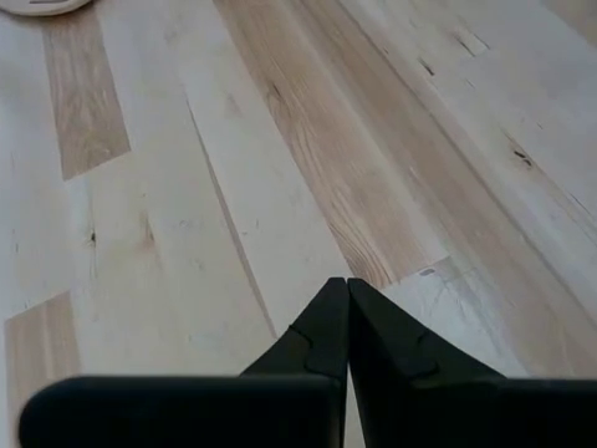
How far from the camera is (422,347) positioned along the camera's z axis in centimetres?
6.5

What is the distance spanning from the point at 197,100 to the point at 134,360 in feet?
0.521

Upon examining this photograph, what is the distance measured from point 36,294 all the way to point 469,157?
24.1 centimetres

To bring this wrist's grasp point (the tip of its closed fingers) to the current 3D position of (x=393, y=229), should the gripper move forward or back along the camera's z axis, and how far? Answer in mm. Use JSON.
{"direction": "forward", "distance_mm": 86}

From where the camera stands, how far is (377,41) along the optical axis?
0.250 m

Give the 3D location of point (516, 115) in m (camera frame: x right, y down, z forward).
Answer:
(0.115, -0.057, 0.208)

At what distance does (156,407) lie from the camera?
34 mm

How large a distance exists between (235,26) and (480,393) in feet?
0.972

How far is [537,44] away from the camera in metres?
0.225

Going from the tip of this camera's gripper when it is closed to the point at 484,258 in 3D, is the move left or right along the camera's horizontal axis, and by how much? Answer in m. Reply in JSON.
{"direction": "right", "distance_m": 0.071}

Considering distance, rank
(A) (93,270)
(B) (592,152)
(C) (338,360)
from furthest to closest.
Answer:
(A) (93,270)
(B) (592,152)
(C) (338,360)

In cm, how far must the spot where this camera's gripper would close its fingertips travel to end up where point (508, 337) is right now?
9.7

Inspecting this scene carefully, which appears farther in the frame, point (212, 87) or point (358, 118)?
point (212, 87)

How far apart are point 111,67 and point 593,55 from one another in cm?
30.5

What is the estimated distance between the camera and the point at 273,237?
0.207 m

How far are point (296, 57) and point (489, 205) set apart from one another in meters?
0.151

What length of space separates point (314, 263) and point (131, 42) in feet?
0.739

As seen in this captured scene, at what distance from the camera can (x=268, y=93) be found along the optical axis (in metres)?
0.250

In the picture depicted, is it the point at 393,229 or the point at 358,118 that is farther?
the point at 358,118

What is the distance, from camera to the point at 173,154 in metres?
0.244

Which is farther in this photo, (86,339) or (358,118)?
(358,118)

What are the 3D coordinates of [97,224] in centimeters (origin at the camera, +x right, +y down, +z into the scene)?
(-11.5, 0.0, 23.3)

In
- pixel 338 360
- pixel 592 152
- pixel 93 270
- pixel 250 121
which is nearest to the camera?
pixel 338 360

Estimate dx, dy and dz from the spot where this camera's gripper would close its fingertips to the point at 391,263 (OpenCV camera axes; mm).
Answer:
(30, 0, 80)

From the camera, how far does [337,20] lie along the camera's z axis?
26.6cm

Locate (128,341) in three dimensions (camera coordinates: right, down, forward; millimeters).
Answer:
(-83, 57, 198)

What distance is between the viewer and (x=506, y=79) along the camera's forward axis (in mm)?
219
